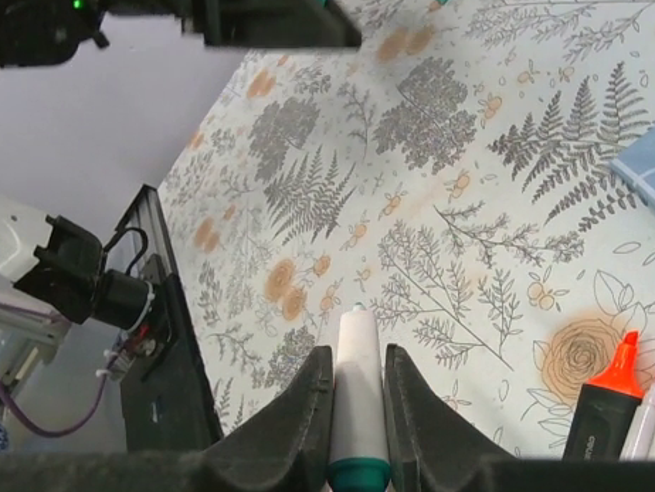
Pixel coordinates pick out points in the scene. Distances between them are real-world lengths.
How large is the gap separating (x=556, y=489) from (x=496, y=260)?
0.957 feet

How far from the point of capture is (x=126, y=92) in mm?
852

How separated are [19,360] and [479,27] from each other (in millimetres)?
1043

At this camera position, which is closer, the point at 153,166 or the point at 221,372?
the point at 221,372

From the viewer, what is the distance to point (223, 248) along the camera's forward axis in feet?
1.986

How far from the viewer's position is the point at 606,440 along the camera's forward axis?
0.207 m

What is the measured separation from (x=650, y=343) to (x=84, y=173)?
84.8cm

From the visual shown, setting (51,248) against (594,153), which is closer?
(594,153)

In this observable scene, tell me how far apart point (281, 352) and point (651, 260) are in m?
0.276

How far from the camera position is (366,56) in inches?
21.58

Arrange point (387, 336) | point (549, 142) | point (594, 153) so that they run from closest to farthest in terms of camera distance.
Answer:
point (594, 153), point (549, 142), point (387, 336)

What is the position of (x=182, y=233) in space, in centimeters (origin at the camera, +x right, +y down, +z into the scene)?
(-18.2, -1.5, 72.0)

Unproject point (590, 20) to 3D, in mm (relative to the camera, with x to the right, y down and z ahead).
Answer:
(161, -138, 339)

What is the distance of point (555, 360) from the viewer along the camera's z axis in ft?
0.838

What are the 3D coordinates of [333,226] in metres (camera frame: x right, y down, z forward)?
(0.006, -0.016, 0.457)

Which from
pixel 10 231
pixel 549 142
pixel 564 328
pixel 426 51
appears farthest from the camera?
pixel 10 231

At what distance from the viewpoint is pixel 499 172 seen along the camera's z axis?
34.1cm

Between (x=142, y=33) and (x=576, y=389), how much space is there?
30.73 inches

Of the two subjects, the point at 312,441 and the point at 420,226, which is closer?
the point at 312,441

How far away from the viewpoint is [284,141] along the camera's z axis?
60.4 cm

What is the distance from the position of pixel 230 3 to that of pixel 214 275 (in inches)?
11.92

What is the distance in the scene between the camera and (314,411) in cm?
9.6

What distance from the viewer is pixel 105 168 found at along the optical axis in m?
0.894
